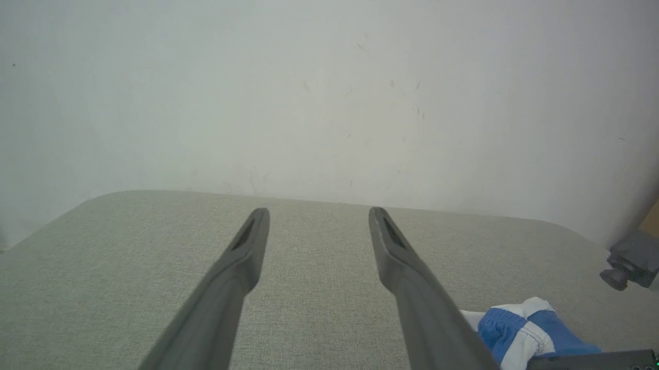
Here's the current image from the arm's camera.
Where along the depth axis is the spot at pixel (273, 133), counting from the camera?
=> Approximately 62.5 centimetres.
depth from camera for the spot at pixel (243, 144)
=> Approximately 63.0 centimetres.
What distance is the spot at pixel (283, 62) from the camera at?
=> Approximately 56.4 centimetres.
